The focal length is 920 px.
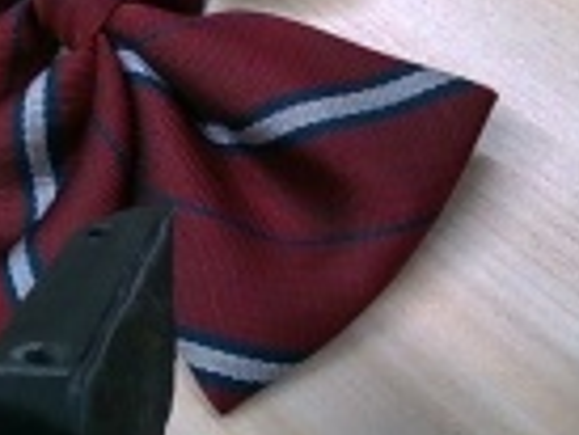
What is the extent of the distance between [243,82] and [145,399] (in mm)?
59

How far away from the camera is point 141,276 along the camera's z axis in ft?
0.276

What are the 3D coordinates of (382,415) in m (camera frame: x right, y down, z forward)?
(0.013, 0.027, 0.125)

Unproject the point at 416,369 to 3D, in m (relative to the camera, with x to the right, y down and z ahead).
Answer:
(0.018, 0.021, 0.127)

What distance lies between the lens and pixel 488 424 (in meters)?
0.122

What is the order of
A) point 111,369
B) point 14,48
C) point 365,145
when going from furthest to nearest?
1. point 14,48
2. point 365,145
3. point 111,369

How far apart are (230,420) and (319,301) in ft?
0.069

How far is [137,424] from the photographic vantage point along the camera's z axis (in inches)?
3.26

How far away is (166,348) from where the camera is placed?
95 mm

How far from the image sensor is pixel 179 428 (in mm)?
131

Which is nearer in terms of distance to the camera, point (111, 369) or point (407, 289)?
point (111, 369)

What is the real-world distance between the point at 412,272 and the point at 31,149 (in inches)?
2.41

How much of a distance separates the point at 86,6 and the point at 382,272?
0.062 metres

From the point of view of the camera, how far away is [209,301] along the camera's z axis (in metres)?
0.128

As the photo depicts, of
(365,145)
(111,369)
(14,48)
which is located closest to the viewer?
(111,369)

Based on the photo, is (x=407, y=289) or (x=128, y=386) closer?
(x=128, y=386)

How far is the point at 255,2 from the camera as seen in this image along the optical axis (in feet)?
0.514

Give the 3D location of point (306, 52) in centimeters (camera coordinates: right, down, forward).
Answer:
(0.2, -2.3, 13.1)

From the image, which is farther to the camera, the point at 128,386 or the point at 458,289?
the point at 458,289

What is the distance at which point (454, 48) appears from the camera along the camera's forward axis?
146 millimetres

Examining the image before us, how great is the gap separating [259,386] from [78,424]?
0.063 meters

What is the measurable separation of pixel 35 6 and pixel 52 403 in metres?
0.098

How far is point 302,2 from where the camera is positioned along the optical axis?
15.5 centimetres
